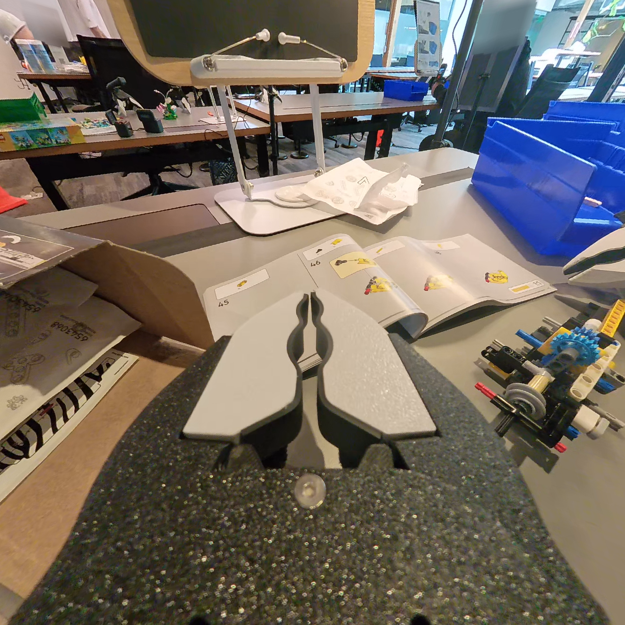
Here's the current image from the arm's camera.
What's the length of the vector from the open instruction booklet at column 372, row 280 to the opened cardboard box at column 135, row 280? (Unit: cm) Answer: Approx. 17.5 cm.
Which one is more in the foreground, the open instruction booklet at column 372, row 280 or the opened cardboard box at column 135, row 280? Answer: The opened cardboard box.
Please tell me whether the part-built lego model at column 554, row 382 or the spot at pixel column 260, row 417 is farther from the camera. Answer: The part-built lego model at column 554, row 382.
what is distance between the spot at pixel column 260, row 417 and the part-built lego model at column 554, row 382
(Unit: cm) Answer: Approx. 18.5 cm.
